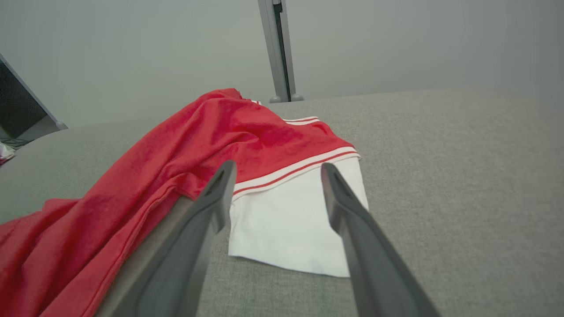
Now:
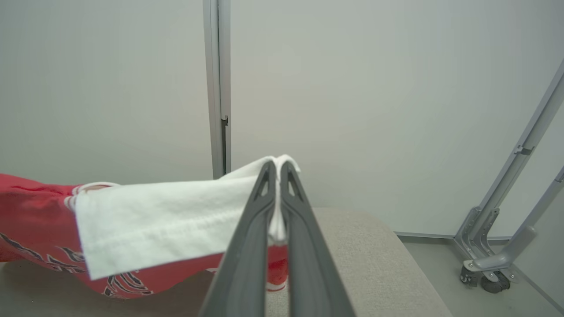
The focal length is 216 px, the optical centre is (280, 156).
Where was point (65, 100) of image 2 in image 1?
[111, 24]
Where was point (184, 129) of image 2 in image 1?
[233, 29]
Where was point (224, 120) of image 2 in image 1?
[277, 5]
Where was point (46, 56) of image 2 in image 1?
out of view
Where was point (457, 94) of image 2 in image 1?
out of view
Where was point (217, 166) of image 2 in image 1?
[276, 72]
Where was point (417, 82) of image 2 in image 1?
out of view
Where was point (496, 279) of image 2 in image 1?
out of view
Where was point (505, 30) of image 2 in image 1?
out of view
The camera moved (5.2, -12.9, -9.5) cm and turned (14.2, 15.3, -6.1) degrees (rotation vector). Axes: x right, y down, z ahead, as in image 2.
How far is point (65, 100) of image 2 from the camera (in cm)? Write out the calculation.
Same point in image 1: (111, 24)
Lens distortion: too large to triangulate
Estimated depth ≈ 63.4 cm
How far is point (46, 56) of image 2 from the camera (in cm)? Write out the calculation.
Same point in image 1: out of view, so can't triangulate
Estimated depth ≈ 57.8 cm
